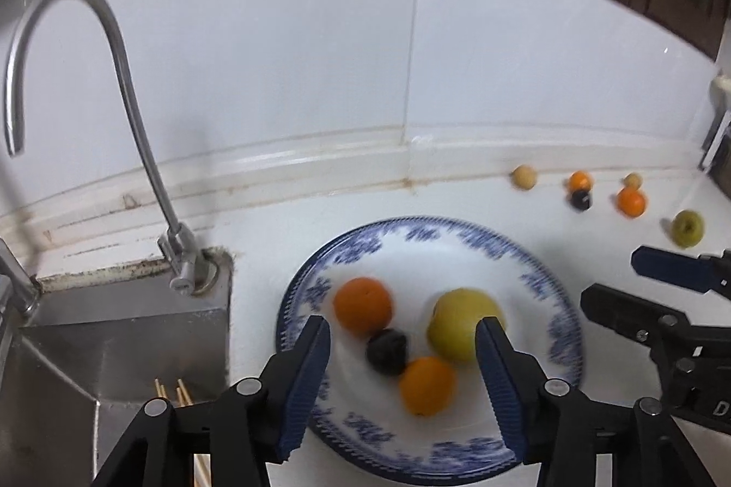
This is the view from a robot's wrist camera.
Prompt: Would you mind estimating how wide the dark fruit located at (386, 353) is, in cm? Use a full sentence.
Response: The span of the dark fruit located at (386, 353) from edge to edge is 2.5 cm.

Prompt: Now find how far the smaller orange located at (631, 201) is from the dark fruit located at (386, 353). (in cm) Use a full sentence.
Response: The real-world distance between the dark fruit located at (386, 353) and the smaller orange located at (631, 201) is approximately 34.8 cm.

